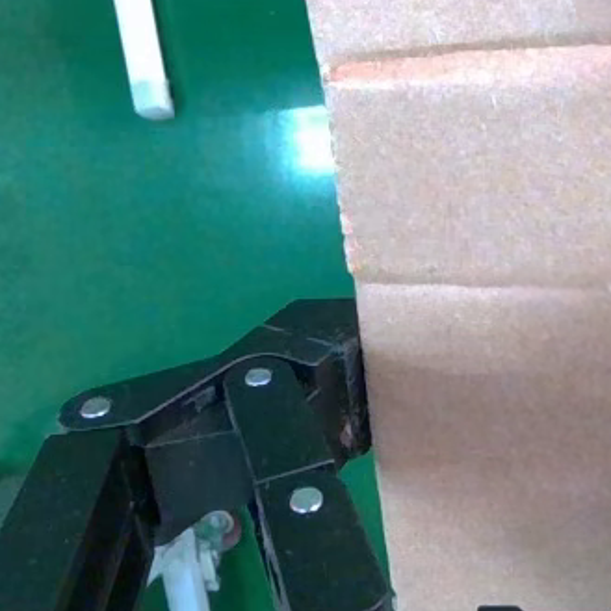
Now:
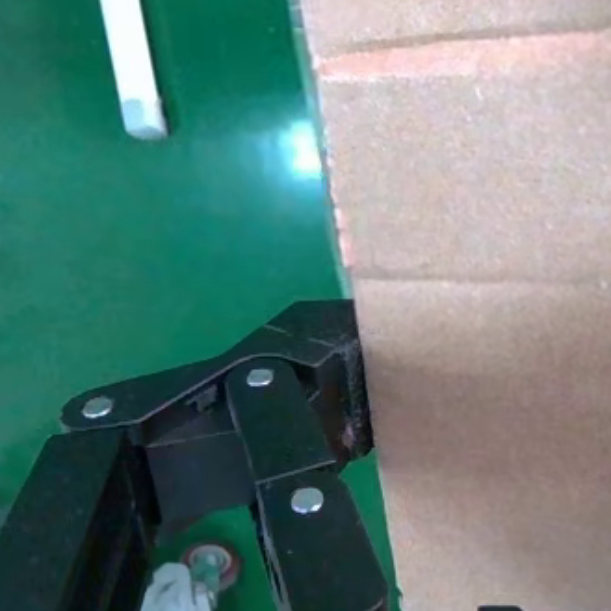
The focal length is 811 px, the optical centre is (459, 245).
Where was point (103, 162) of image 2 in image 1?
[111, 144]
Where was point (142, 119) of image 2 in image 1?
[150, 100]
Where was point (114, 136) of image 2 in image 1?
[123, 117]
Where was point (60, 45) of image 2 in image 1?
[72, 30]
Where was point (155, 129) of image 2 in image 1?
[163, 109]
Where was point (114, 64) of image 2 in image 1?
[124, 47]
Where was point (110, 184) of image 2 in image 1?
[121, 164]
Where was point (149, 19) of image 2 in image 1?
[159, 5]
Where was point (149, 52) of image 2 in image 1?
[159, 37]
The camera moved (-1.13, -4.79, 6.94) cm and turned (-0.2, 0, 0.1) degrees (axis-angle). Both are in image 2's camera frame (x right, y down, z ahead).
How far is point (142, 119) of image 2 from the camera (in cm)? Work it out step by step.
Same point in image 1: (150, 100)
Lens distortion: small
Corrected for the turn = (150, 100) rotated by (0.2, 0, -0.1) degrees = (150, 98)
Shift in y = 98 - 119 = -21 px
Pixels from centre = 98 - 245 = -147 px
Depth = (focal length · move down - pixels from centre · move ahead) / shift = (811 · (-4.79) - (-147) · 6.94) / (-21) = (-3884.69 - (-1020.18)) / (-21) = -2864.51 / (-21) = 136.4 cm
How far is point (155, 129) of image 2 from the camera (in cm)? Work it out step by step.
Same point in image 1: (163, 109)
Lens distortion: small
Corrected for the turn = (163, 109) rotated by (0.2, 0, -0.1) degrees = (163, 107)
Shift in y = 107 - 129 = -22 px
Pixels from centre = 107 - 245 = -138 px
Depth = (focal length · move down - pixels from centre · move ahead) / shift = (811 · (-4.79) - (-138) · 6.94) / (-22) = (-3884.69 - (-957.72)) / (-22) = -2926.97 / (-22) = 133.0 cm
